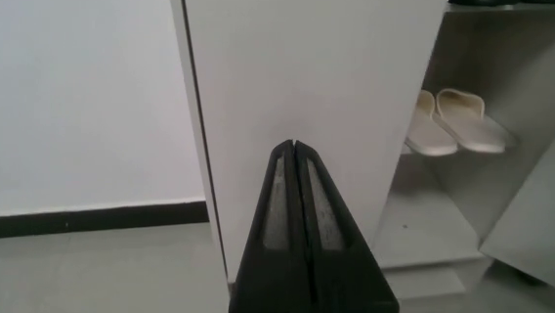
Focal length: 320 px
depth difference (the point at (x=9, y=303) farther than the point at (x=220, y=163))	26.3 cm
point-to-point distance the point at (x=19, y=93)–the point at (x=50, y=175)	18.4 cm
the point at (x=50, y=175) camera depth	65.2 cm
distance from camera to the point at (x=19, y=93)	54.7 cm
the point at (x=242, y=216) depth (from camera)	41.6 cm
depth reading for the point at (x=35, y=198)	68.1 cm
